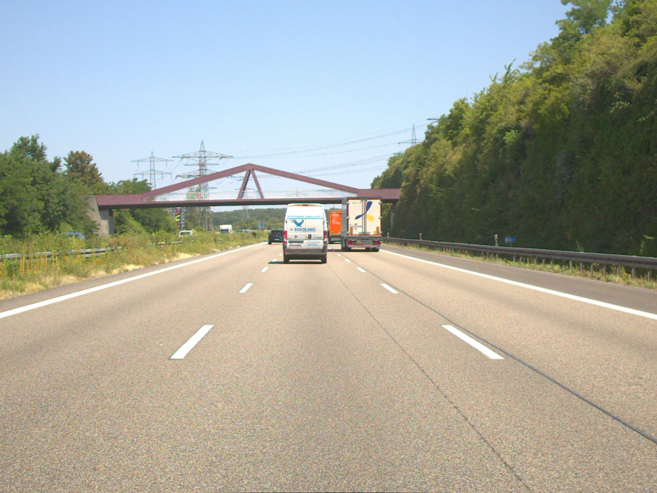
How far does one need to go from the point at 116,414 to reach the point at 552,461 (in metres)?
3.90

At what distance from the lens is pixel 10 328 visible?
68.9ft

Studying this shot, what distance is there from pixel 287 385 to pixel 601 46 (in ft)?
184

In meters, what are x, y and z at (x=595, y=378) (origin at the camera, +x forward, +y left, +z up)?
(14.47, -2.74, -1.34)

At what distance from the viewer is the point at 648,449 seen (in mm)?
9844

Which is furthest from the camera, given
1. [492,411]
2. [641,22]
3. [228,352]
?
[641,22]

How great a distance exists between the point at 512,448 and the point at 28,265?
94.1ft

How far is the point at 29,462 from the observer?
9068 millimetres

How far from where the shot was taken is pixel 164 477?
8.67 meters

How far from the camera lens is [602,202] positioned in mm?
62465

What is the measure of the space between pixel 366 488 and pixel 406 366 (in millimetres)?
7402

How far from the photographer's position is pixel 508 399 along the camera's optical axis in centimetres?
1265

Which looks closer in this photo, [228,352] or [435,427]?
[435,427]

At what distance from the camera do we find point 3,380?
45.8 feet

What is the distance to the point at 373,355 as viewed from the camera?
17.0m

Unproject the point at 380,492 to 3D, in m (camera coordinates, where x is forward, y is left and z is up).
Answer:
(8.22, -0.30, -1.42)

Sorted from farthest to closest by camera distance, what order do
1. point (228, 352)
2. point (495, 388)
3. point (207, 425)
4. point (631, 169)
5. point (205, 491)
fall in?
point (631, 169), point (228, 352), point (495, 388), point (207, 425), point (205, 491)

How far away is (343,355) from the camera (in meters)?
16.9

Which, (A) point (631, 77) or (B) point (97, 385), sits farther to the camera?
(A) point (631, 77)

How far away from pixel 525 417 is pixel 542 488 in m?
3.26

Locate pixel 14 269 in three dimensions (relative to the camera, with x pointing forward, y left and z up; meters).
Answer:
(33.67, 7.51, -0.55)

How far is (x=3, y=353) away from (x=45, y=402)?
490 cm

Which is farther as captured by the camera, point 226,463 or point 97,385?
point 97,385
